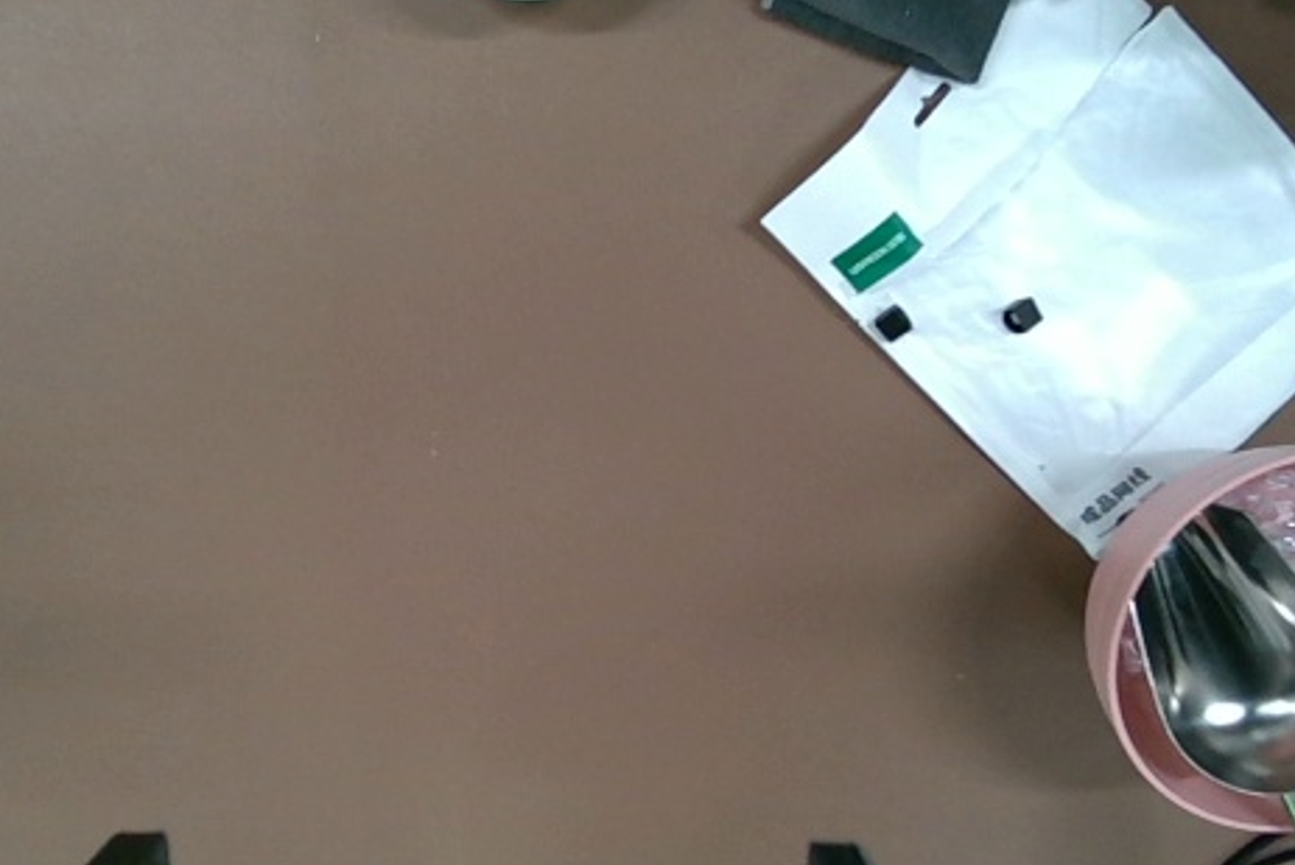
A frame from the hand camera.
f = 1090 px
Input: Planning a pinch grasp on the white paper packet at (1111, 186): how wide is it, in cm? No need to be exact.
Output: 21 centimeters
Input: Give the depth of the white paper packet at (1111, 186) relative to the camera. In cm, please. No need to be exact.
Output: 54 centimeters
